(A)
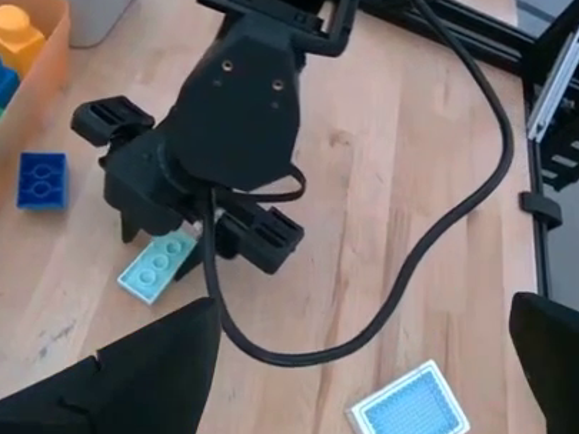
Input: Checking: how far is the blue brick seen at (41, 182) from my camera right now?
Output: 35.9 centimeters
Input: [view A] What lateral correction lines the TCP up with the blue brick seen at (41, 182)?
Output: 22.9 centimeters left
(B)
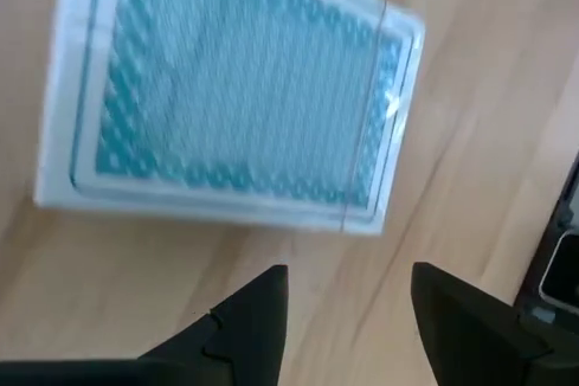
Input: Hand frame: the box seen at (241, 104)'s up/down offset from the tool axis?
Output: 4.8 centimeters up
